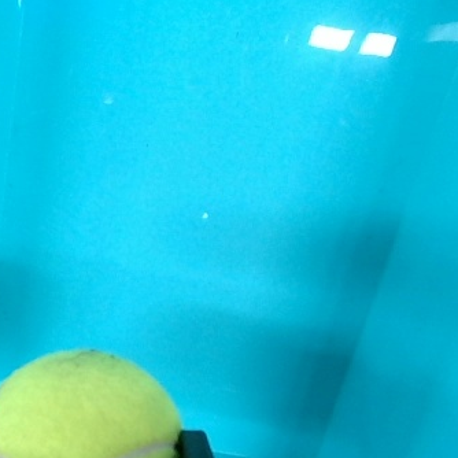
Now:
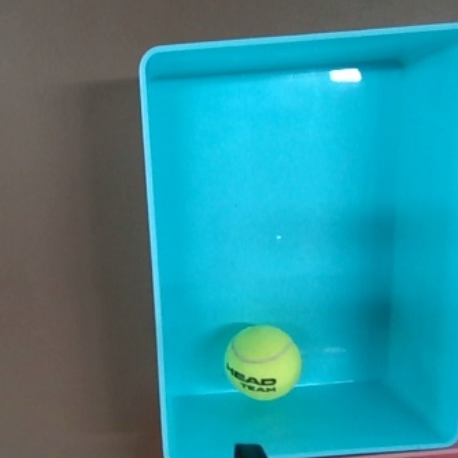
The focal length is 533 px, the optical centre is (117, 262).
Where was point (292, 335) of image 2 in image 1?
[185, 373]
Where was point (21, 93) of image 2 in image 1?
out of view
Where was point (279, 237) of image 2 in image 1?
[199, 226]
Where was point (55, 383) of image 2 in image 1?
out of view
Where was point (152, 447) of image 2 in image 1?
out of view
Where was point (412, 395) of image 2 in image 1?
out of view
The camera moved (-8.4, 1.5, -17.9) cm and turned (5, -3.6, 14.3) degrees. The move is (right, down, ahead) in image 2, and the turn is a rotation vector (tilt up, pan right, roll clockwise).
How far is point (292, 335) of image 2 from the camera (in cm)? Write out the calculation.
In image 1: (185, 373)
Lens distortion: small
With the camera's turn undone = (185, 373) rotated by (-5, 3.6, -14.3) degrees = (253, 398)
Parallax in y = 398 - 335 = 63 px
Pixels from centre = 398 - 262 = 136 px
Depth = (focal length * move down - pixels from centre * move ahead) / parallax = (533 * 1.5 - 136 * (-17.9)) / 63 = (799.5 - (-2434.4)) / 63 = 3233.9 / 63 = 51.3 cm
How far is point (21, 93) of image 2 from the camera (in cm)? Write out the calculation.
In image 1: out of view, so can't triangulate
Depth: about 44.8 cm
